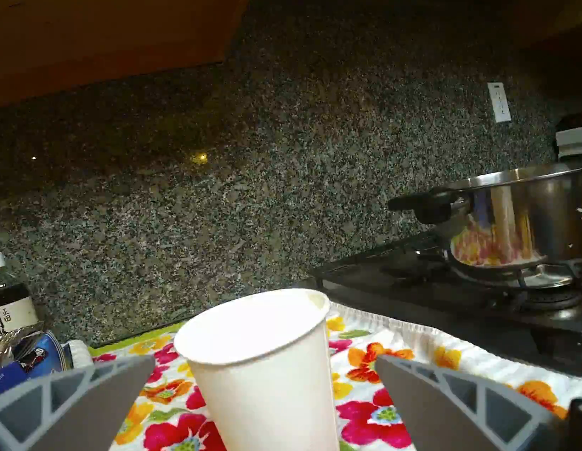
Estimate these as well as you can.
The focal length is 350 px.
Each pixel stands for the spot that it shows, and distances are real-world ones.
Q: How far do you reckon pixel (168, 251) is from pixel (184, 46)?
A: Approx. 36.0 cm.
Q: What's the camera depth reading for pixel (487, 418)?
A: Approx. 6.9 cm.
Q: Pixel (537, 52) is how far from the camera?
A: Approx. 101.8 cm.
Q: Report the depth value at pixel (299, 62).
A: Approx. 72.4 cm.
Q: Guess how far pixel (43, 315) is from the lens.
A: Approx. 52.6 cm.
